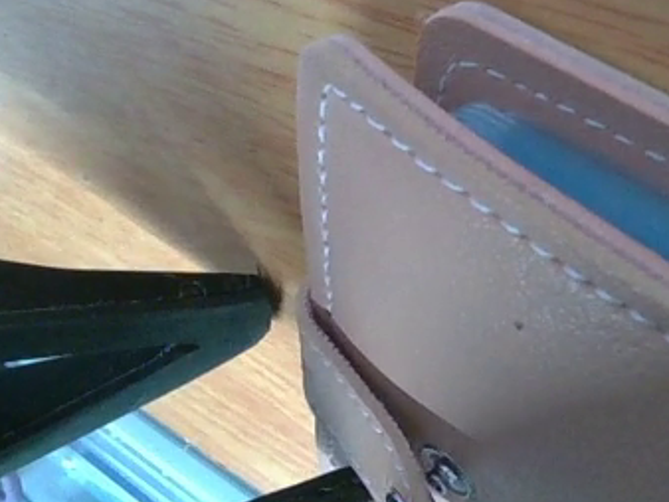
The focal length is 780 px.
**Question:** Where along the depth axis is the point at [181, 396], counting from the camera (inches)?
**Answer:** 8.7 inches.

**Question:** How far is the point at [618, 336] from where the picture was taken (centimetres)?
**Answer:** 5.8 centimetres.

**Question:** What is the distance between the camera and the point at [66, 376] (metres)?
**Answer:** 0.140 metres.

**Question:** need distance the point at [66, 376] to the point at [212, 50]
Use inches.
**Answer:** 2.6 inches.

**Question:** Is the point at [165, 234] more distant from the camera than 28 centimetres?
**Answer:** No.

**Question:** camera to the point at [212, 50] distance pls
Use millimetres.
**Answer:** 105 millimetres.

